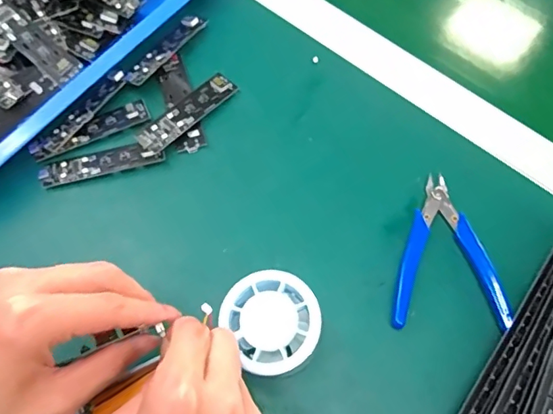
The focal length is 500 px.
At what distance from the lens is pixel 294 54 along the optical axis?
43.4 centimetres

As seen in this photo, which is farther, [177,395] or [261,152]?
[261,152]

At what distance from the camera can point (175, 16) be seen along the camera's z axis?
440 mm

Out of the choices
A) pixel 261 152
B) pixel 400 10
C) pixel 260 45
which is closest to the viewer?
pixel 261 152

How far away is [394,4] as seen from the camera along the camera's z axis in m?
1.437

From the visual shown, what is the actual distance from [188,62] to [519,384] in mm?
340

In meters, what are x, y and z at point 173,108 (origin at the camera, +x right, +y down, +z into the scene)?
(-0.081, -0.078, 0.400)

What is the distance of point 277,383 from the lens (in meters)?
0.328

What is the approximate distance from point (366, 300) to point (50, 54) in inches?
11.70

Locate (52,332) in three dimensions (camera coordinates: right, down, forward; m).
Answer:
(-0.100, 0.056, 0.229)

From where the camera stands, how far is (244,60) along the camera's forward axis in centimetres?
43.0

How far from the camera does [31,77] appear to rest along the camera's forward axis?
38.1 cm

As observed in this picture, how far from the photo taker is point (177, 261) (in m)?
0.369

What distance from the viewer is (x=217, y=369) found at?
24.4 centimetres

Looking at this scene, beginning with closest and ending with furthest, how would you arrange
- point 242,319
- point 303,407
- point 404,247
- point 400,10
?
point 242,319 → point 303,407 → point 404,247 → point 400,10

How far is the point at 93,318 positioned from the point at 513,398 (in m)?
0.231

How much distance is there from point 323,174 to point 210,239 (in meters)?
0.099

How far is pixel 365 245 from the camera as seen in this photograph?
1.195 feet

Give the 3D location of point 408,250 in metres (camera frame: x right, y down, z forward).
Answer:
(0.095, 0.031, 0.356)

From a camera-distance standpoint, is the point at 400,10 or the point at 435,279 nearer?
the point at 435,279

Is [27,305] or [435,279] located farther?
[435,279]

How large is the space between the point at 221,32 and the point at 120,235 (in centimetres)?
19.8

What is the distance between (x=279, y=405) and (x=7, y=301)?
0.175 m
